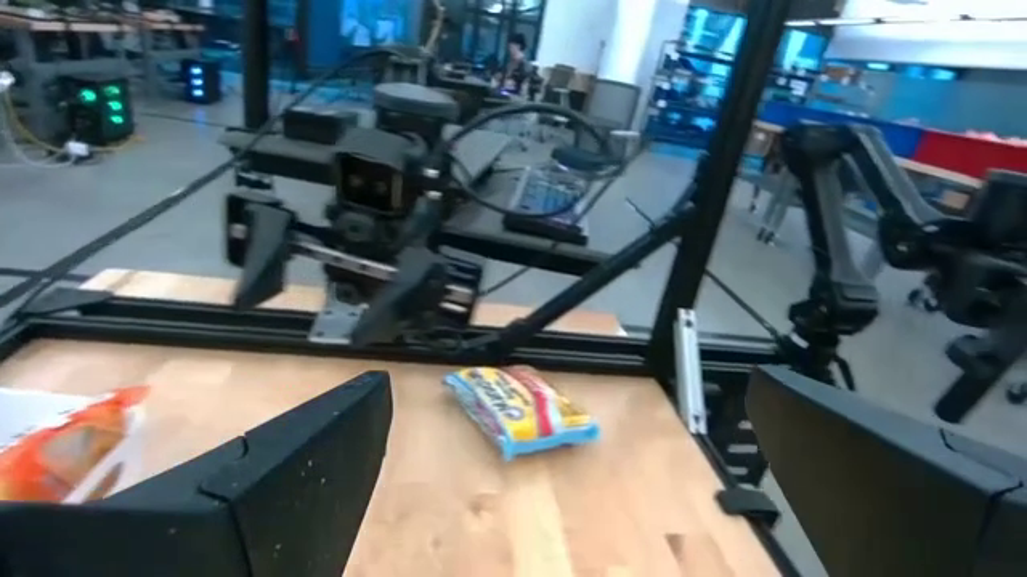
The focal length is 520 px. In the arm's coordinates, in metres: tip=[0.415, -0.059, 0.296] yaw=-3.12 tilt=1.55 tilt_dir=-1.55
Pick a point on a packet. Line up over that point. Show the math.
Packet: pixel (525, 415)
Where the gripper would land: below the image
Offset right in the image: about 0.034 m
Offset up in the image: about 0.336 m
Image right, in the arm's axes = (cos(yaw), sin(yaw)) = (cos(-3.12), sin(-3.12)) = (-1.000, -0.022)
Image up, in the arm's axes = (-sin(yaw), cos(yaw)) = (0.022, -1.000)
Move = offset right * image right + offset up * image up = 0.034 * (-1.000, -0.022) + 0.336 * (0.022, -1.000) = (-0.027, -0.337) m
Target = tip + move = (0.415, -0.059) + (-0.027, -0.337) = (0.388, -0.396) m
Distance to move = sqrt((-0.027)^2 + (-0.337)^2) = 0.338 m
Lined up before the move (within 0.02 m)? 0.338 >= 0.02, so no
